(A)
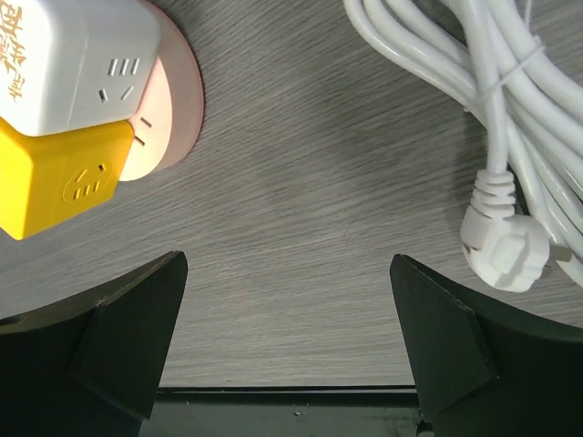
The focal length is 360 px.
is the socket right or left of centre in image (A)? left
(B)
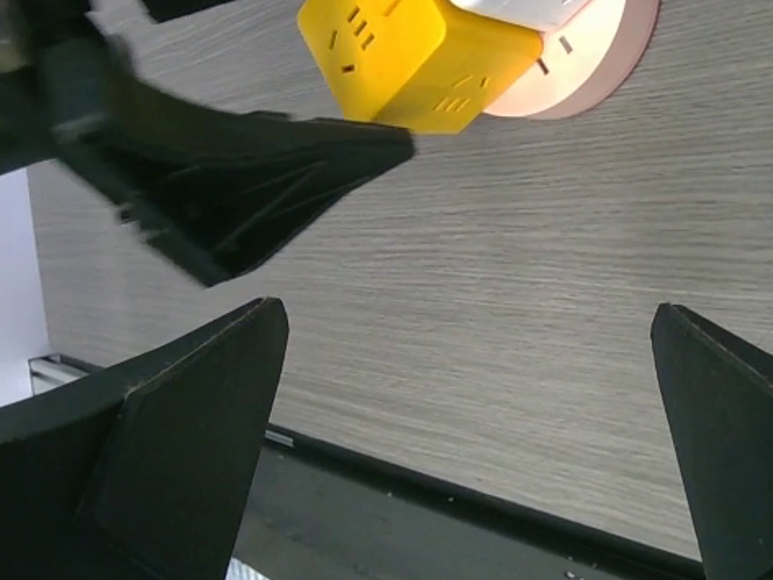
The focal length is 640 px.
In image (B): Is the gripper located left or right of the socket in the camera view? left
